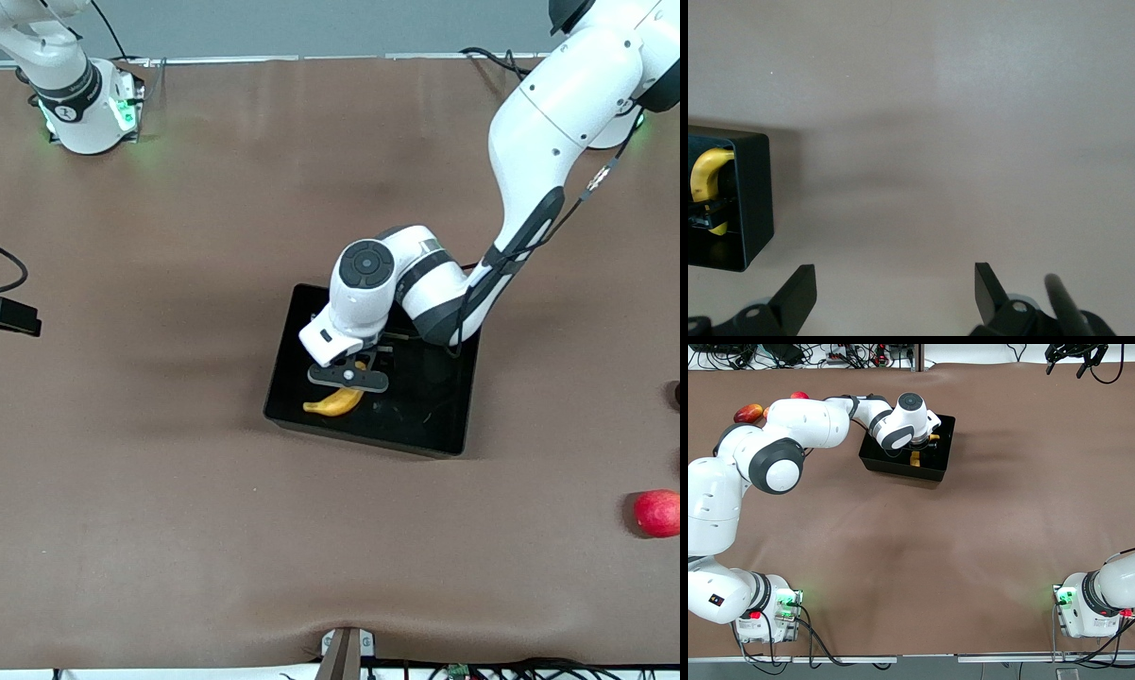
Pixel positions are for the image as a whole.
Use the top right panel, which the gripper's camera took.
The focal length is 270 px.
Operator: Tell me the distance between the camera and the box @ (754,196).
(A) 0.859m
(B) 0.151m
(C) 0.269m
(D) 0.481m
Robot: (D)
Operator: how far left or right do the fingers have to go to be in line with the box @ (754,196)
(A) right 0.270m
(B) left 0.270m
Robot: (B)
